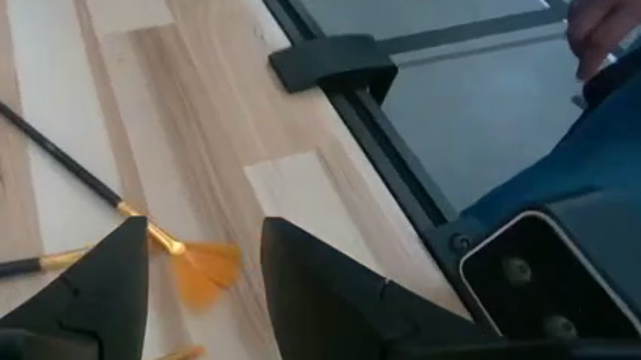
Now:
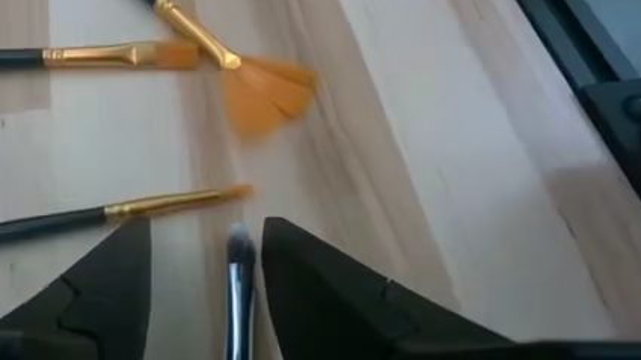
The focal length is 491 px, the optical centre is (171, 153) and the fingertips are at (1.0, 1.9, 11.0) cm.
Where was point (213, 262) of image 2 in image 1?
out of view
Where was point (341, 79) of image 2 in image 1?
[258, 250]
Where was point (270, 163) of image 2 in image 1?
[215, 326]
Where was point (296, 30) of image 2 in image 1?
[221, 213]
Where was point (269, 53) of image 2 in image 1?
[204, 237]
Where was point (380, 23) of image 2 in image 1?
[281, 199]
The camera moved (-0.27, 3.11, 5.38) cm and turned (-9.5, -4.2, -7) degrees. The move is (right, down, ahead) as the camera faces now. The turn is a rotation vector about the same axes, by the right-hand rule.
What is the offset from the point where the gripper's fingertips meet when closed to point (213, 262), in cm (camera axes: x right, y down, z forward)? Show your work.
In image 1: out of view, so can't triangulate
Estimated depth ~ 11.1 cm
Right of the camera = (x - centre x) * depth / focal length = (213 - 171) * 11.1 / 491 = 0.9 cm
Down from the camera = (y - centre y) * depth / focal length = (262 - 153) * 11.1 / 491 = 2.5 cm
From the fingertips = (right, down, depth) - fingertips = (0.9, 2.5, 11.1) - (1.0, 1.9, 11.0) = (-0.1, 0.6, 0.1) cm
Would closing now pinch that exact spot? yes
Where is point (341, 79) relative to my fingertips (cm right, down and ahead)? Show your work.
In image 1: (258, 250)
Lens distortion: small
Corrected for the turn = (258, 250) rotated by (9.5, 4.2, 7) degrees = (286, 180)
Disparity in y = 180 - 79 = 101 px
Pixels from centre = 180 - 153 = 27 px
Depth = (focal length * move down - pixels from centre * move ahead) / disparity = (491 * 3.11 - 27 * 5.38) / 101 = (1527.01 - 145.26) / 101 = 1381.75 / 101 = 13.7 cm
Right of the camera = (x - centre x) * depth / focal length = (341 - 171) * 13.7 / 491 = 4.7 cm
Down from the camera = (y - centre y) * depth / focal length = (79 - 153) * 13.7 / 491 = -2.1 cm
From the fingertips = (right, down, depth) - fingertips = (4.7, -2.1, 13.7) - (1.0, 1.9, 11.0) = (3.7, -4.0, 2.7) cm
Would closing now pinch that exact spot? no
